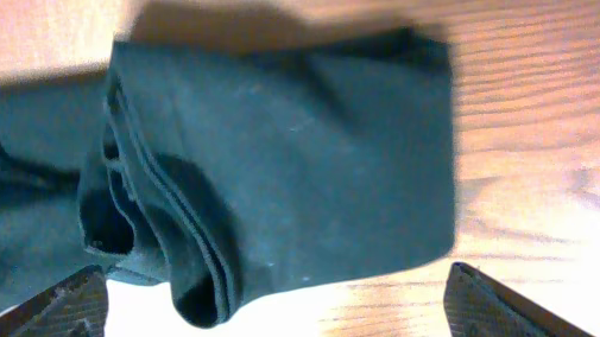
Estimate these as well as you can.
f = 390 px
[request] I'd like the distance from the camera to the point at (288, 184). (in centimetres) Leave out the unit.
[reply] 18.3
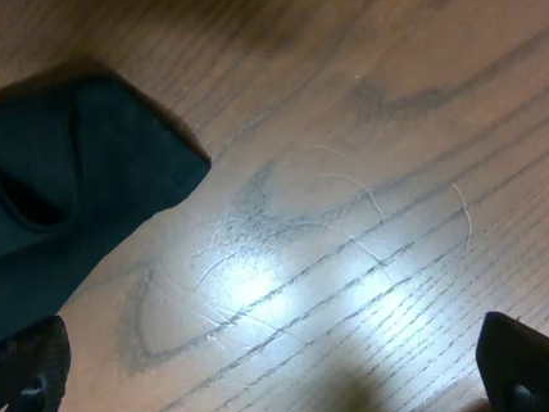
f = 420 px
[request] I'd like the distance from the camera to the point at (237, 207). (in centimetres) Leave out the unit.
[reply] 19.5
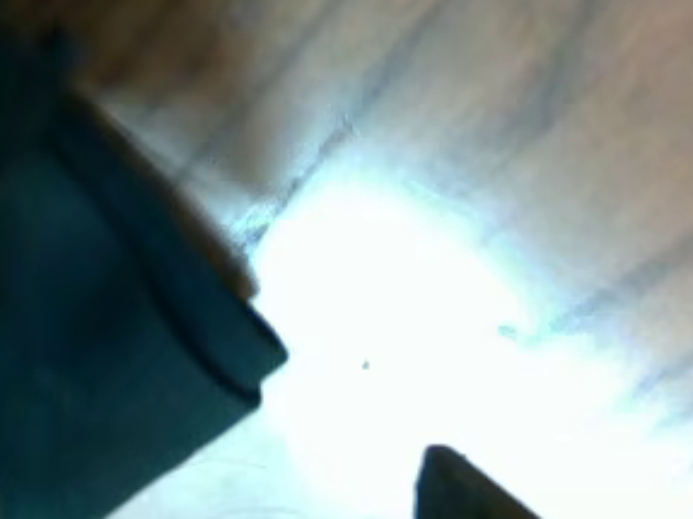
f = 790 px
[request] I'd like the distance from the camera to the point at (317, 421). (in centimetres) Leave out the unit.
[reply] 14.4
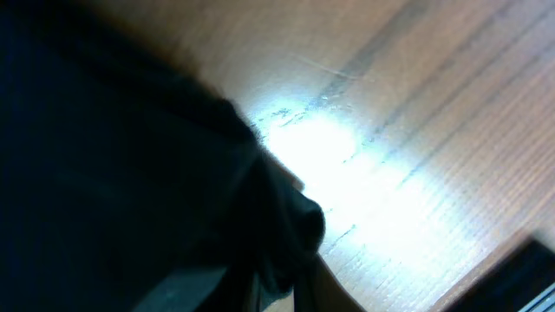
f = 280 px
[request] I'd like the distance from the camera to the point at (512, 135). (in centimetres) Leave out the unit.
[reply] 11.2
